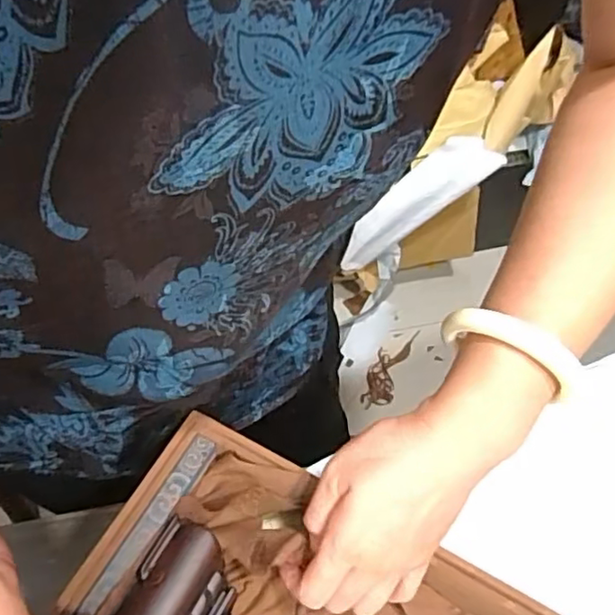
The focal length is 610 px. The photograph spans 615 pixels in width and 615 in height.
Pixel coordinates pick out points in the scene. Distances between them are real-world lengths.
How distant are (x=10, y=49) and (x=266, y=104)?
0.074 m

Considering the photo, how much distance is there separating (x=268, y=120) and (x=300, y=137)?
14 mm

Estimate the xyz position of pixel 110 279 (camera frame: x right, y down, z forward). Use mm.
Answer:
(-76, -11, 229)

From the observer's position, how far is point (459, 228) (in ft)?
5.031

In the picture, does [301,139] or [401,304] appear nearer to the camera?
[301,139]

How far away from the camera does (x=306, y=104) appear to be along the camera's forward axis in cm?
19.7

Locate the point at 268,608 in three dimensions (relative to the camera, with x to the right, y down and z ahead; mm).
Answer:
(-28, 212, 412)

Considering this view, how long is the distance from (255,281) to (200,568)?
22.6 centimetres

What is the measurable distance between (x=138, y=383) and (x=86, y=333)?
0.225 ft

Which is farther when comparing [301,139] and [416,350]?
[416,350]

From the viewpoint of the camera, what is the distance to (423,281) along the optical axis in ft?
5.596

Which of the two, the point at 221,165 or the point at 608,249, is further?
the point at 608,249

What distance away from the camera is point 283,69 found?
18.5 cm

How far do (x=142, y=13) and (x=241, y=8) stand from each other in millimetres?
26

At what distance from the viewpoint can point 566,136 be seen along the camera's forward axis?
343 mm

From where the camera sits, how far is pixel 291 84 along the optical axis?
19.0 cm

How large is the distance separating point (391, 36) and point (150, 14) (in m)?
0.073

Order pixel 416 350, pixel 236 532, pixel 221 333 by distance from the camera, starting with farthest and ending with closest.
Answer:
pixel 416 350 → pixel 236 532 → pixel 221 333

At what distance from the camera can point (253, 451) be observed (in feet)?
1.351

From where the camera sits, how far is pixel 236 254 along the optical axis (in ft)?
0.794

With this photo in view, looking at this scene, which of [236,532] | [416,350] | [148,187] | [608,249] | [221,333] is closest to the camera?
[148,187]

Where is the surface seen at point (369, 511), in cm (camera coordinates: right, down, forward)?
(3.4, 11.5, 34.0)

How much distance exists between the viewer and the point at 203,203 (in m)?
0.215
